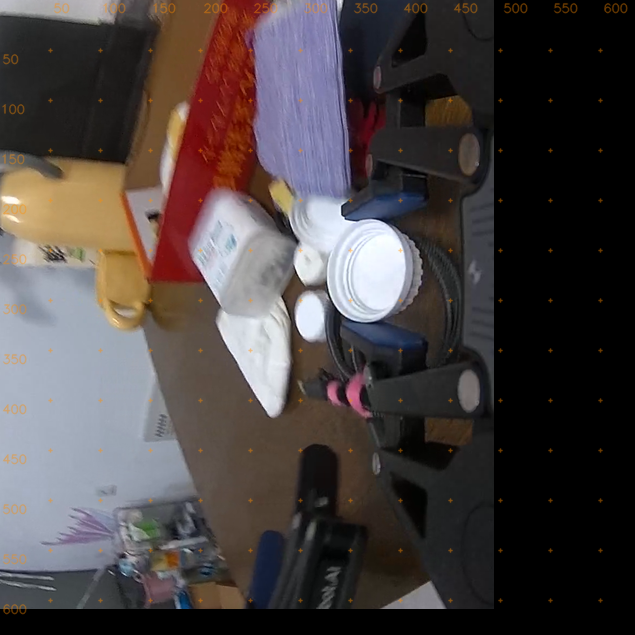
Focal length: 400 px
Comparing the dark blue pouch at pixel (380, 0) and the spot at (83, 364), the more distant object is the spot at (83, 364).
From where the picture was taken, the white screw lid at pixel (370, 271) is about 5 inches away.
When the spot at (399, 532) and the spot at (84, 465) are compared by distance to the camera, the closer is the spot at (399, 532).
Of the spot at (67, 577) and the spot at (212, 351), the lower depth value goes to the spot at (212, 351).
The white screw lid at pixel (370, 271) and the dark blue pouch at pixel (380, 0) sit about 6 inches from each other.
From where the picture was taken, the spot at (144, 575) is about 67 inches away.
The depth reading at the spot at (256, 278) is 11 inches.
